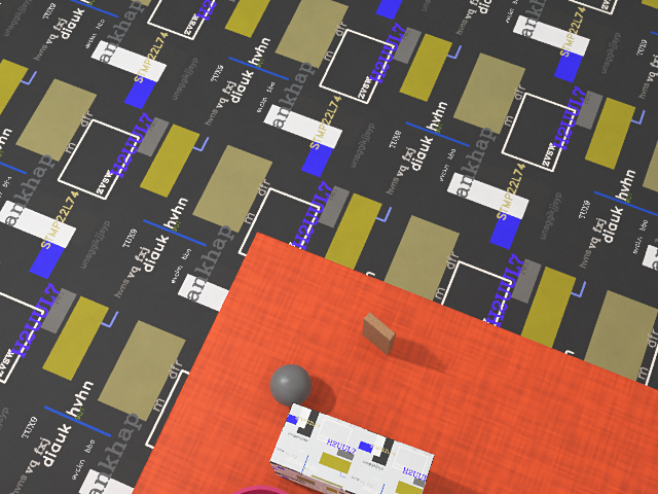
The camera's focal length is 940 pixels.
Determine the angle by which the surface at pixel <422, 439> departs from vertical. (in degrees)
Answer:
90°.
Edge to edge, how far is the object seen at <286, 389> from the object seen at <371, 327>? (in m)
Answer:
0.072 meters.
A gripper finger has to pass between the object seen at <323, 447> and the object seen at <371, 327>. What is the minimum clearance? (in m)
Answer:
0.096 meters.
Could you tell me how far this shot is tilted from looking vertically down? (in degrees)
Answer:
20°.
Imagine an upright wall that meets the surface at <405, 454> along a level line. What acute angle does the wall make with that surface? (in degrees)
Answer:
90°.
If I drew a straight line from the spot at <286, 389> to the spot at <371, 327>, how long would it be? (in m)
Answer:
0.105 meters.
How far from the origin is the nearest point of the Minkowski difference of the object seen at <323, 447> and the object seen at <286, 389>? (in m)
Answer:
0.012 meters.
